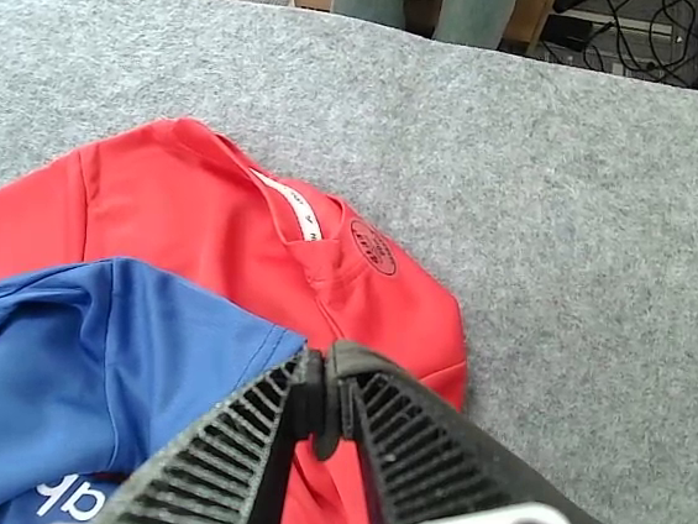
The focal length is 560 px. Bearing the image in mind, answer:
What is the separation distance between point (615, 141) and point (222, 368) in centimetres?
24.1

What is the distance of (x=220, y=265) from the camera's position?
0.904ft

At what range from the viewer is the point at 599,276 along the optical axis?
0.939ft

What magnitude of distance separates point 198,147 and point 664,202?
0.250 m

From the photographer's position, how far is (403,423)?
10.5 centimetres

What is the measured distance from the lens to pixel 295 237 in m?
0.249

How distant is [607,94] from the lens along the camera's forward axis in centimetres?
31.8

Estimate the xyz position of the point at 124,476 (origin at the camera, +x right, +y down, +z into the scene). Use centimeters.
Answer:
(-9.5, 9.1, 23.8)

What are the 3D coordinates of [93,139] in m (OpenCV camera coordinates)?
(-0.143, -0.069, 0.321)

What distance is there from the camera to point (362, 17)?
0.910 meters

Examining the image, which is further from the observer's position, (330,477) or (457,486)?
(330,477)

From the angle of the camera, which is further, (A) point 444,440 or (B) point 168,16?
(B) point 168,16

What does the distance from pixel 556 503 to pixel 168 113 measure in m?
0.304

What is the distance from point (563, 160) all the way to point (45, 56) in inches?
12.22

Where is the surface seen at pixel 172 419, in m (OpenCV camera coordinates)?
(-0.075, 0.067, 0.239)

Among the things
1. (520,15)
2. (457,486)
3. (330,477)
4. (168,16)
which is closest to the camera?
(457,486)

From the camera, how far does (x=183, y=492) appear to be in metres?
0.089

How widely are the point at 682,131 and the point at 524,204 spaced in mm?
101

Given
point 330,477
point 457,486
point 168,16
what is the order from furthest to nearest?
point 168,16, point 330,477, point 457,486

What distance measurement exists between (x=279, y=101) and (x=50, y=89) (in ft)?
0.445

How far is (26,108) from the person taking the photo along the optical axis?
331 millimetres

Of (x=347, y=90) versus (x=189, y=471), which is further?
(x=347, y=90)

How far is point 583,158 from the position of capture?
1.003ft
